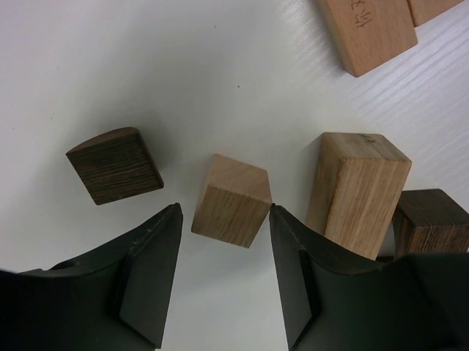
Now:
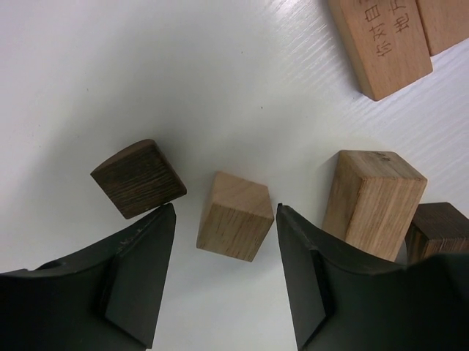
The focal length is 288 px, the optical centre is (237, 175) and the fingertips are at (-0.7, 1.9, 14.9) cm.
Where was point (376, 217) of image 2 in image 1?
[358, 201]
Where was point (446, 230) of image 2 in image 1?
[435, 217]
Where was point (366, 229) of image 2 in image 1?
[348, 214]
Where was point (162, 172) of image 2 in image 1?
[142, 163]
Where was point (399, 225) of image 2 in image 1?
[383, 210]
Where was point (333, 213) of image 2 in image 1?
[315, 199]
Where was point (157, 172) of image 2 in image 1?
[136, 162]
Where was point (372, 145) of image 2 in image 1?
[358, 127]
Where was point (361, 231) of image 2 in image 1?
[343, 216]
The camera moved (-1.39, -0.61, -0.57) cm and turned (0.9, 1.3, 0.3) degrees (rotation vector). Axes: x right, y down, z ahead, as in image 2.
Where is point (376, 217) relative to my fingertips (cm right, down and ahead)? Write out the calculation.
In image 1: (358, 201)
Lens distortion: small
With the camera's turn undone = (358, 201) rotated by (-0.9, -1.3, -0.3) degrees = (351, 205)
Shift in x = 351 - 376 = -25 px
Pixels from centre = 351 - 237 = 114 px
Depth = (focal length * move right - pixels from centre * move ahead) / shift = (288 * (-1.39) - 114 * (-0.57)) / (-25) = (-400.32 - (-64.98)) / (-25) = -335.34 / (-25) = 13.4 cm
Right of the camera = (x - centre x) * depth / focal length = (376 - 237) * 13.4 / 288 = 6.5 cm
Down from the camera = (y - centre y) * depth / focal length = (217 - 175) * 13.4 / 288 = 2.0 cm
Offset = (right, down, depth) - fingertips = (6.5, 2.0, 13.4) - (-0.7, 1.9, 14.9) = (7.2, 0.1, -1.5) cm
Is that point where the fingertips would close? no
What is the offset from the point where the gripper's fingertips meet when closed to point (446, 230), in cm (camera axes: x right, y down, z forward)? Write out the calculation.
In image 1: (435, 217)
Lens distortion: small
With the camera's turn undone = (435, 217) rotated by (-0.9, -1.3, -0.3) degrees = (426, 220)
Shift in x = 426 - 446 = -20 px
Pixels from centre = 426 - 237 = 189 px
Depth = (focal length * move right - pixels from centre * move ahead) / shift = (288 * (-1.39) - 189 * (-0.57)) / (-20) = (-400.32 - (-107.73)) / (-20) = -292.59 / (-20) = 14.6 cm
Right of the camera ~ 10.8 cm
Down from the camera ~ 2.8 cm
Offset = (right, down, depth) - fingertips = (10.8, 2.8, 14.6) - (-0.7, 1.9, 14.9) = (11.5, 0.9, -0.3) cm
Is that point where the fingertips would close? no
